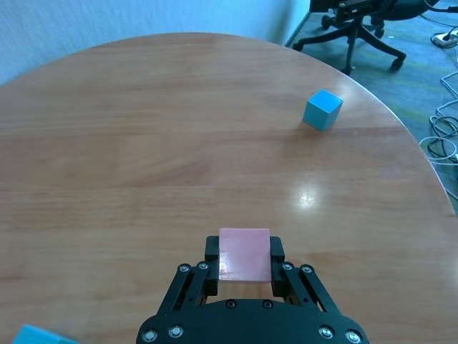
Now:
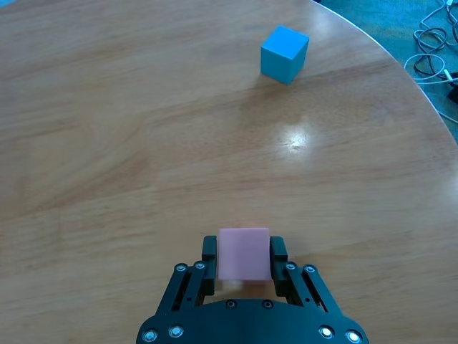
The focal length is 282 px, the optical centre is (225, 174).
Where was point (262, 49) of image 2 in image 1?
[307, 102]
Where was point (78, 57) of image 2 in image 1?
[164, 85]
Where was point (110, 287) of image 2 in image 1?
[172, 249]
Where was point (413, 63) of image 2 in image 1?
[427, 143]
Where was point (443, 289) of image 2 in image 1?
[426, 294]
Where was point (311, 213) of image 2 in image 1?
[331, 224]
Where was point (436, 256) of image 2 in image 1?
[423, 271]
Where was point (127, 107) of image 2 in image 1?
[198, 127]
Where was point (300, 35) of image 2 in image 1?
[336, 98]
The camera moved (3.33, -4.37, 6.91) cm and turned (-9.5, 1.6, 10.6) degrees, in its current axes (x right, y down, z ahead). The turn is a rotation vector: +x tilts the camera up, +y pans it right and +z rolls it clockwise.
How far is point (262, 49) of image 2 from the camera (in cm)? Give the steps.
In image 1: (307, 102)
Lens distortion: small
Without the rotation = (307, 102) rotated by (9.5, -1.6, -10.6) degrees = (284, 36)
Shift in x = 284 − 262 = 22 px
Pixels from centre = 284 − 225 = 59 px
Depth = (focal length × move right − pixels from centre × move ahead) ÷ shift = (282 × 3.33 − 59 × 6.91) ÷ 22 = (939.06 − 407.69) ÷ 22 = 531.37 ÷ 22 = 24.2 cm
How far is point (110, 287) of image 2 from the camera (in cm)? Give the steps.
In image 1: (172, 249)
Lens distortion: small
Without the rotation = (172, 249) rotated by (9.5, -1.6, -10.6) degrees = (176, 210)
Shift in y = 210 − 287 = -77 px
Pixels from centre = 210 − 174 = 36 px
Depth = (focal length × move down − pixels from centre × move ahead) ÷ shift = (282 × (-4.37) − 36 × 6.91) ÷ (-77) = (-1232.34 − 248.76) ÷ (-77) = -1481.1 ÷ (-77) = 19.2 cm
